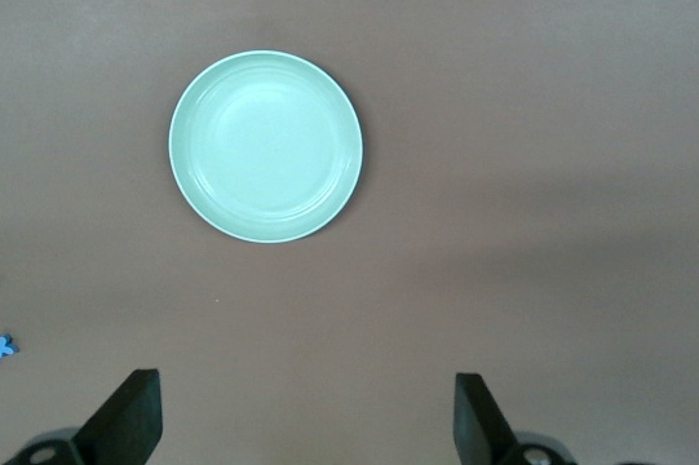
in the cam frame, jaws up or down toward the blue plate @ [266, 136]
Tell me briefly.
Answer: Up, as the camera sees it.
how much further does the gripper need to advance to be level with the blue plate
Tell me briefly.
Answer: Around 37.9 cm to go.
Should the end effector go left or right so it's aligned with the blue plate? Tell me briefly.
Answer: From what I can see, left.
